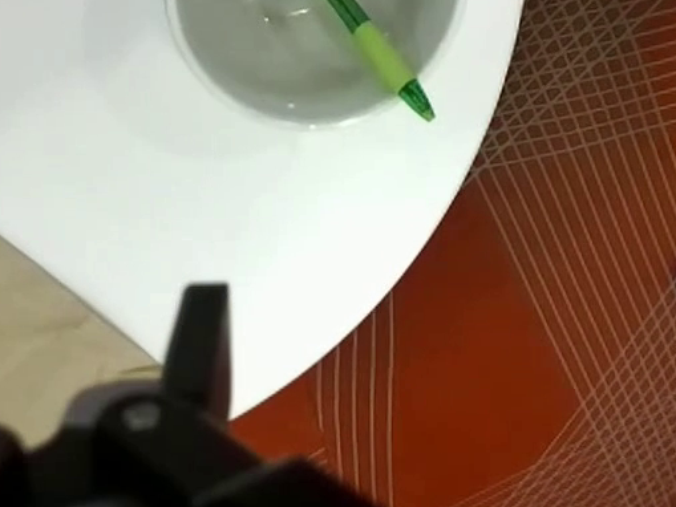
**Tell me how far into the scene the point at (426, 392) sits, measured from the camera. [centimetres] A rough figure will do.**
106 centimetres.

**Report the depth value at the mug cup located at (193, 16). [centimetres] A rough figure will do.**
42 centimetres.

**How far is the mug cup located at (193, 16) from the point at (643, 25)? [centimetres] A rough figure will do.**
59 centimetres.

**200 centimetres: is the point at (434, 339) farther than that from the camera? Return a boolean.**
False

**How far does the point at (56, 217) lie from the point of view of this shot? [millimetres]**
499 millimetres.

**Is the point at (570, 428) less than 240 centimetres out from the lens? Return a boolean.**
True

